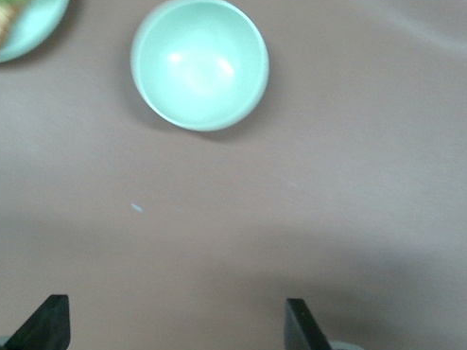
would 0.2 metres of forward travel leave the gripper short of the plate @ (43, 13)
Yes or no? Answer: Yes
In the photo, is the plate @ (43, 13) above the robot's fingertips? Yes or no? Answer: Yes
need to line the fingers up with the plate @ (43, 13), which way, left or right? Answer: Left
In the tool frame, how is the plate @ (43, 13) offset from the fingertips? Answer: 0.169 metres to the left / 0.227 metres up / 0.269 metres forward
